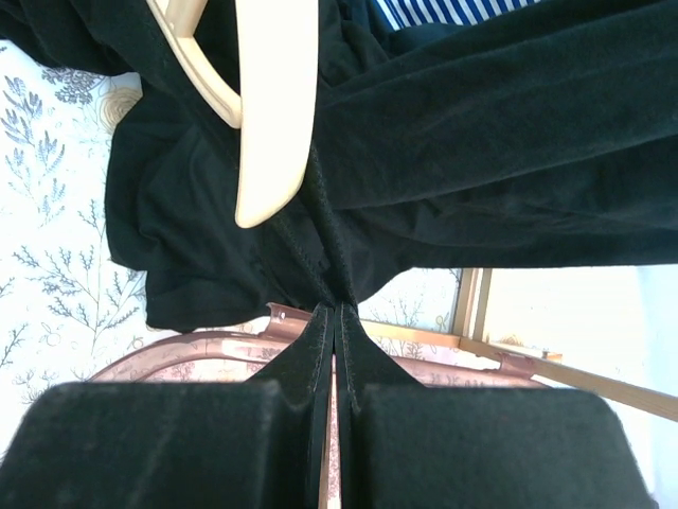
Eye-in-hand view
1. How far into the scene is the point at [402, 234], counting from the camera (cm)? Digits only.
34.1
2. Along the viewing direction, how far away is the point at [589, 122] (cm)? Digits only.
16.4
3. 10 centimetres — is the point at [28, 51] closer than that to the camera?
no
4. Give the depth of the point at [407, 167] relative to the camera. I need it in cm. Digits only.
22.5
